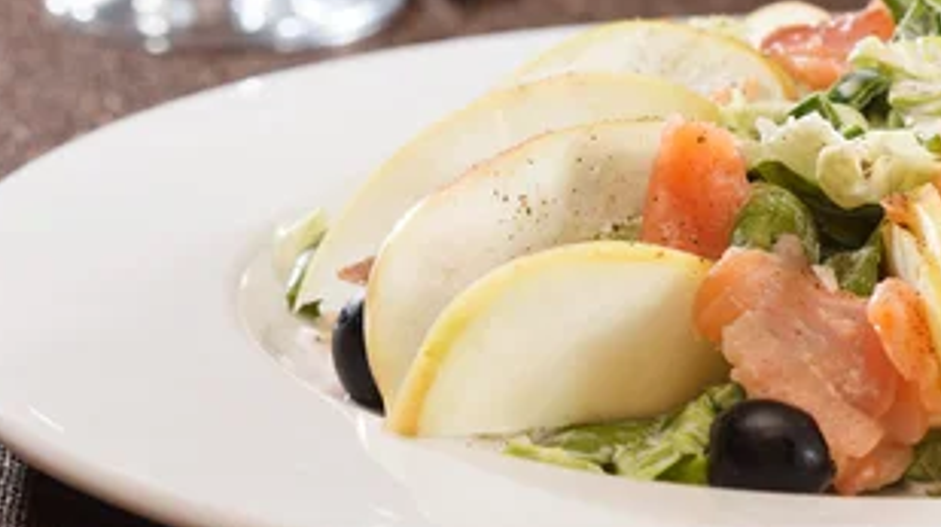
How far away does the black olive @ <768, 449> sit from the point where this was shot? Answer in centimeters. The depth is 56.1 centimeters.
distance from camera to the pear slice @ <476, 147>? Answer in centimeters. I'd estimate 63.7 centimeters.
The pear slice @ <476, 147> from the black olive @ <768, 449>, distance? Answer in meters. I'd say 0.098 meters.
